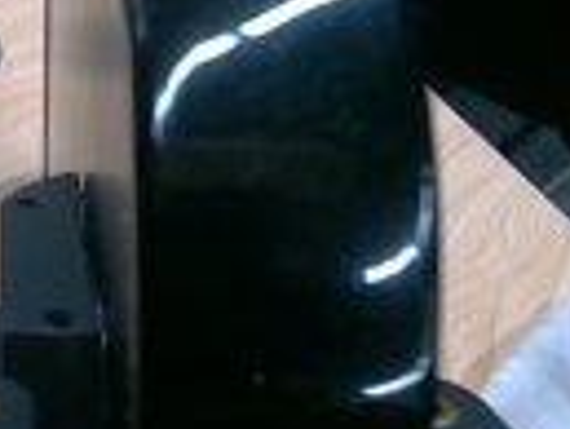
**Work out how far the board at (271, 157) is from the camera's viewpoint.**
About 6cm.

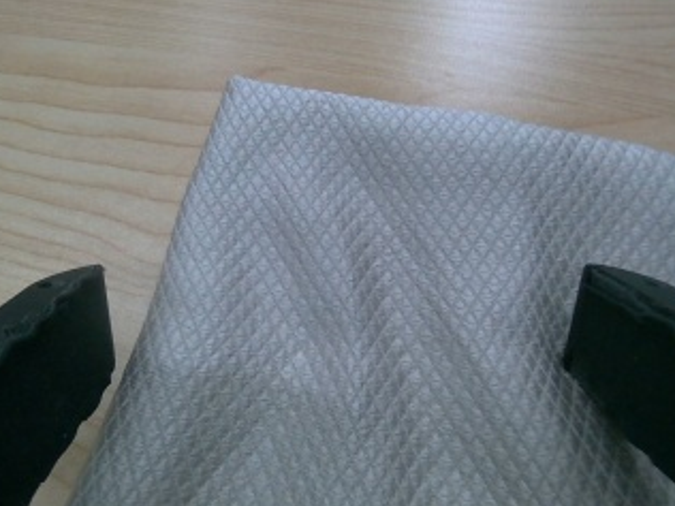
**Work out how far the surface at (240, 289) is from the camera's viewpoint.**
About 11cm.

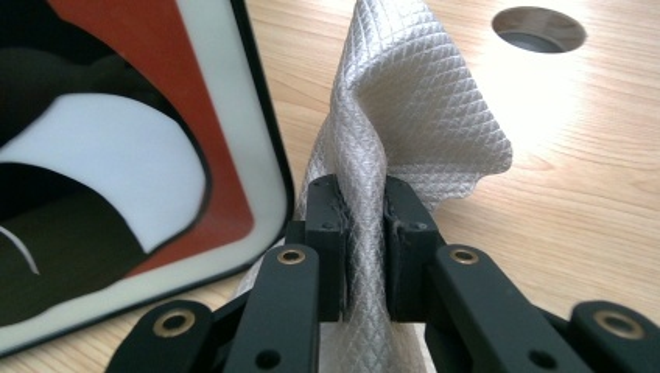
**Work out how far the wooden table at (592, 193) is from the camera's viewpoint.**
About 13cm.

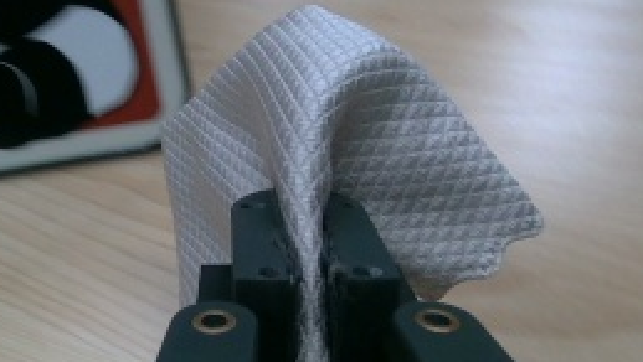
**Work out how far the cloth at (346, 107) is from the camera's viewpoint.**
About 10cm.

